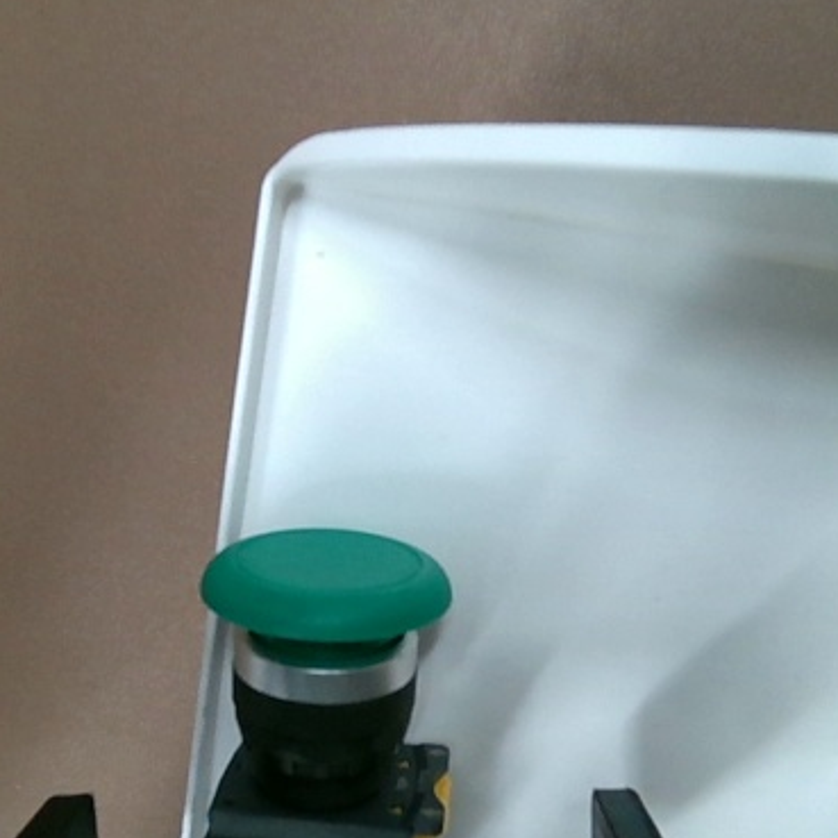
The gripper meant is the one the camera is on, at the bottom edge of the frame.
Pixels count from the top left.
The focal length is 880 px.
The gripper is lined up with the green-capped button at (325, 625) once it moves 0.0 inches left and 1.7 inches up.
